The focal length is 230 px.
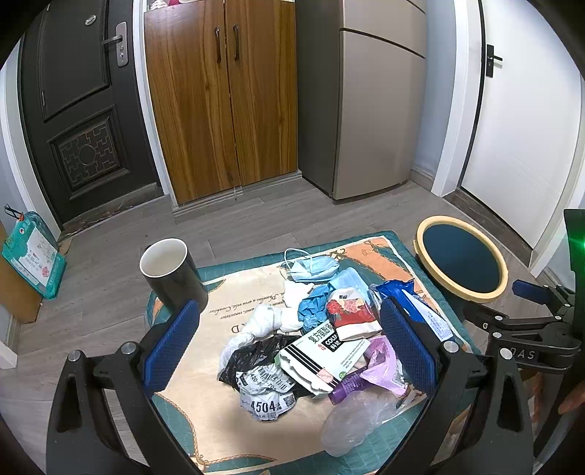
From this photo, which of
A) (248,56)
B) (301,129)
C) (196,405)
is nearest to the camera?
(196,405)

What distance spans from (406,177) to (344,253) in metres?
0.974

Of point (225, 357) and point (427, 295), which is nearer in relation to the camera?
point (225, 357)

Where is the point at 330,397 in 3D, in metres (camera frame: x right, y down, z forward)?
(0.054, 0.208, 0.239)

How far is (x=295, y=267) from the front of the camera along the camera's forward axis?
1.298ft

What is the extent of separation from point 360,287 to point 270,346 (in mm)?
185

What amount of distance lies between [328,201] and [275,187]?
0.271 m

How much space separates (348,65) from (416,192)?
79.6 centimetres

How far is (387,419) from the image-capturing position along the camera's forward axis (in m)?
0.202

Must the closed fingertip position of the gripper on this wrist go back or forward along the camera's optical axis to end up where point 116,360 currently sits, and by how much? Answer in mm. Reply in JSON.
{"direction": "back", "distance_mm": 78}

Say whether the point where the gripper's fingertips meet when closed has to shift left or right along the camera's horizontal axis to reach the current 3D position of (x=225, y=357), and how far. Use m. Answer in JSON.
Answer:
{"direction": "left", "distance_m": 0.084}

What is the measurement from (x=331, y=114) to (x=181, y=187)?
0.680m

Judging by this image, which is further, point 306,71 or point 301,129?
point 301,129

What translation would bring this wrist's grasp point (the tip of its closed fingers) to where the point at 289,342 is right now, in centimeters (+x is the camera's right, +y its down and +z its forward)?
(0.0, 9.1, 12.3)

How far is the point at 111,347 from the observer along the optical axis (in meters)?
0.478

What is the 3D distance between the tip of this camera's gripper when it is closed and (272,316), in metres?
0.199

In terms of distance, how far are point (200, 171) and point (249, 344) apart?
0.774 meters

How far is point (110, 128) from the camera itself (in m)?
0.872

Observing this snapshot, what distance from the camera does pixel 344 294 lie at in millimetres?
313

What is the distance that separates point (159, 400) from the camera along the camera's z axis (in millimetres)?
222

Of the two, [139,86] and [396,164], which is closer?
[139,86]

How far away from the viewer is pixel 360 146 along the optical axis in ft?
2.783

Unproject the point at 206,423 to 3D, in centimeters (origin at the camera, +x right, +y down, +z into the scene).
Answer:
(-11.0, 24.5, 20.8)

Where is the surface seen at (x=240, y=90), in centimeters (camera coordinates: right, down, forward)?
(-19.1, -57.5, 71.4)

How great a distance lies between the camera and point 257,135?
2.858 ft

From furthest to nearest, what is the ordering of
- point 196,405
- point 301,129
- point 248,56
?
point 301,129 → point 248,56 → point 196,405

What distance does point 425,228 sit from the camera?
1.492 feet
